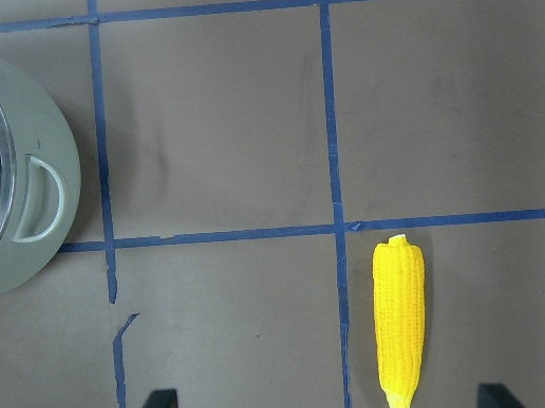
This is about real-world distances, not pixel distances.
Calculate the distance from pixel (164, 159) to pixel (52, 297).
About 19.1 cm apart.
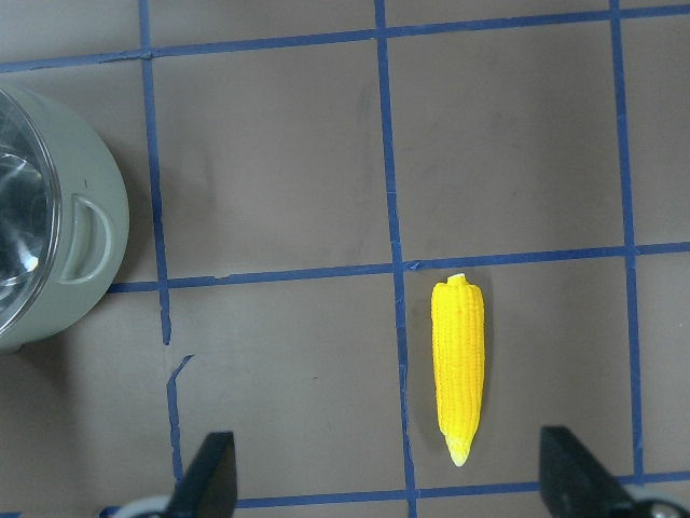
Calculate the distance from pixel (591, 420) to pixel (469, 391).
About 14.4 cm apart.
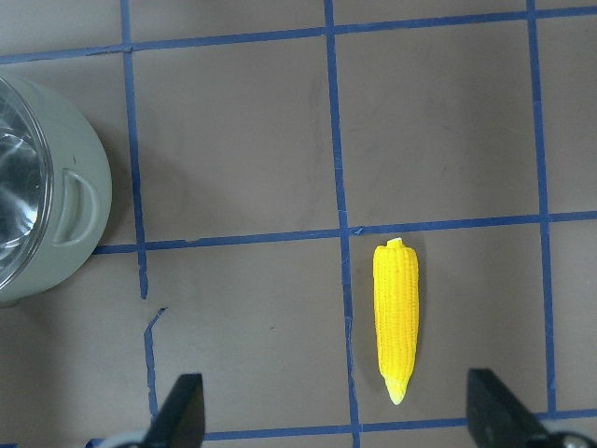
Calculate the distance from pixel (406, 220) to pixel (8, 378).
About 52.1 cm apart.
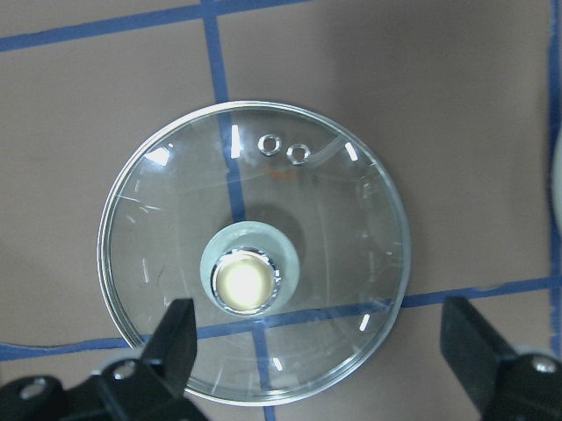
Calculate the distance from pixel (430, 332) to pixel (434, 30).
About 23.1 cm apart.
